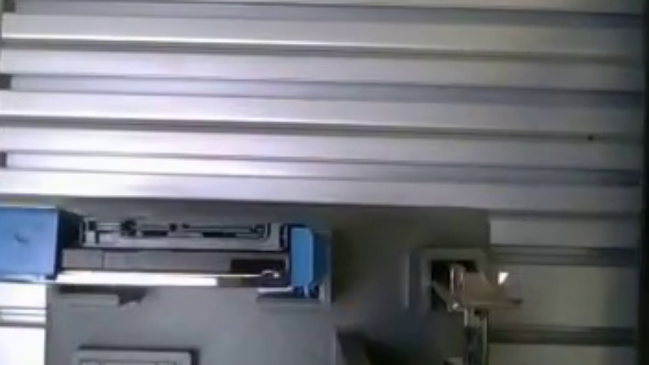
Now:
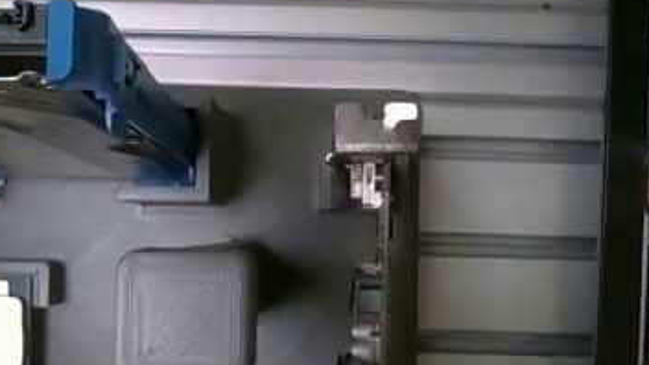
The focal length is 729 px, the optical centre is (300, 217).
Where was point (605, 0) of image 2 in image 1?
[640, 134]
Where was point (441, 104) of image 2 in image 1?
[503, 217]
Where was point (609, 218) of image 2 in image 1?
[644, 316]
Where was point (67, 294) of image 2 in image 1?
out of view
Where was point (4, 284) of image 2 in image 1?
out of view
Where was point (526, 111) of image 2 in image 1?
[574, 224]
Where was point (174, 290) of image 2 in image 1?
out of view
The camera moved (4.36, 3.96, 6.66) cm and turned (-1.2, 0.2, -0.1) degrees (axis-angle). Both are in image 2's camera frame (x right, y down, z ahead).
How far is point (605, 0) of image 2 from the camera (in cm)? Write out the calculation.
Match in image 1: (640, 134)
Lens distortion: small
Without the rotation = (640, 134) rotated by (1.2, -0.2, 0.1) degrees = (638, 119)
Disparity in y = 119 - 0 = 119 px
Pixels from centre = 119 - 217 = -98 px
Depth = (focal length × move down - pixels from centre × move ahead) / disparity = (729 × 3.96 - (-98) × 6.66) / 119 = (2886.84 - (-652.68)) / 119 = 3539.52 / 119 = 29.7 cm
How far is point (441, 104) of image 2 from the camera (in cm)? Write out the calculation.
Match in image 1: (503, 217)
Lens distortion: small
Without the rotation = (503, 217) rotated by (1.2, -0.2, 0.1) degrees = (500, 202)
Disparity in y = 202 - 104 = 98 px
Pixels from centre = 202 - 217 = -15 px
Depth = (focal length × move down - pixels from centre × move ahead) / disparity = (729 × 3.96 - (-15) × 6.66) / 98 = (2886.84 - (-99.9)) / 98 = 2986.74 / 98 = 30.5 cm
